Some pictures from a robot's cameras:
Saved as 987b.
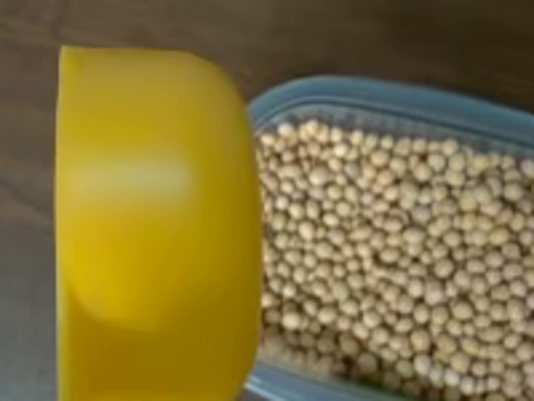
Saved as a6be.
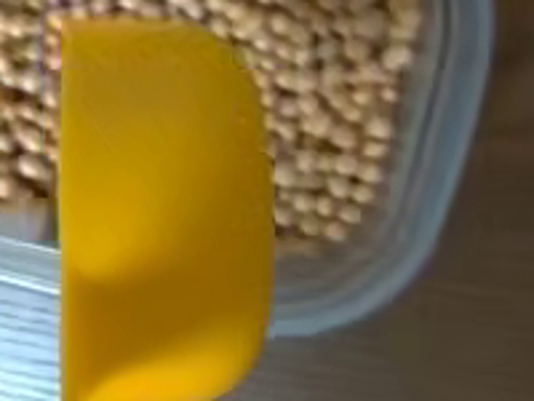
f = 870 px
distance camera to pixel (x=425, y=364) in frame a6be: 12.1 inches
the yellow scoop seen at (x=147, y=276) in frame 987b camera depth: 3.8 inches
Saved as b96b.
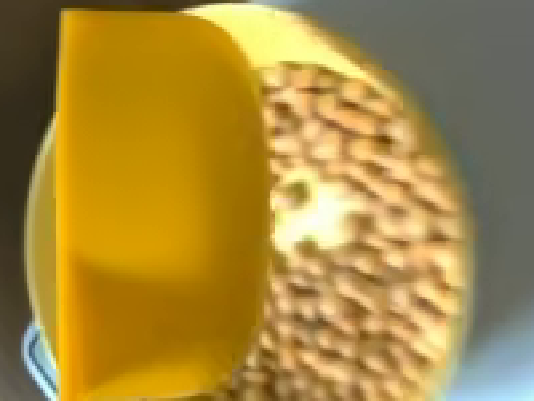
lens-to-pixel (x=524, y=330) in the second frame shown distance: 12.0 inches
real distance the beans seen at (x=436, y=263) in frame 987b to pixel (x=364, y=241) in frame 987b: 1.0 inches
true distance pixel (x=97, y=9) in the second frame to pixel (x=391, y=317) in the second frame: 5.6 inches
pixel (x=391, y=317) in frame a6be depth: 11.9 inches
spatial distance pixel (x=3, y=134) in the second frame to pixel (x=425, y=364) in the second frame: 6.3 inches
